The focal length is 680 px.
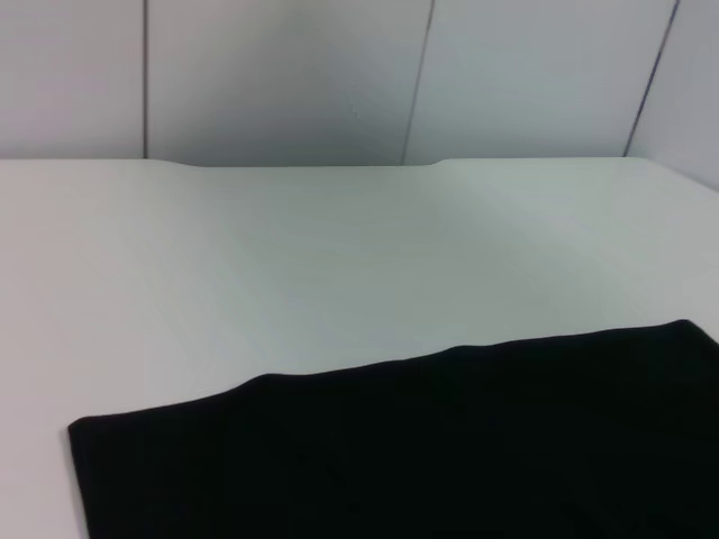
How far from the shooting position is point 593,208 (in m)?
0.838

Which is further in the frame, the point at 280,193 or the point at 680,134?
the point at 680,134

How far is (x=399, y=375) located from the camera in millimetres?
485

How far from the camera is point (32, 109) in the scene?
693 millimetres

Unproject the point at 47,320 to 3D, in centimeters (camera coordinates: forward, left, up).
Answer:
(47.9, 21.1, -3.3)

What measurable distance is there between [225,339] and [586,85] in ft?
2.327

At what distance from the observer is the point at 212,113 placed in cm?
76.6

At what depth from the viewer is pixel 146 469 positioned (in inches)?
14.84

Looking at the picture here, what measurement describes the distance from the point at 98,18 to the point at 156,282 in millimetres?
301

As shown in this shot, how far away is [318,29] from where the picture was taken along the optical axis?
0.765m

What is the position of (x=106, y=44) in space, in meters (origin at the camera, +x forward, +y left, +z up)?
(0.686, 0.244, 0.227)

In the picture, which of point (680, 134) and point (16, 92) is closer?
point (16, 92)

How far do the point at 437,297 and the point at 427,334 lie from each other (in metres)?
0.062

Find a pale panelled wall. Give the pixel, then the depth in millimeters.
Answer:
(337, 80), 804 millimeters

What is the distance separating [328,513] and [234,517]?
0.164ft

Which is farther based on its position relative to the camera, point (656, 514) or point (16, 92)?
point (16, 92)

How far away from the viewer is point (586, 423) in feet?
1.542

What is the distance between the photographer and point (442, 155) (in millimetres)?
924
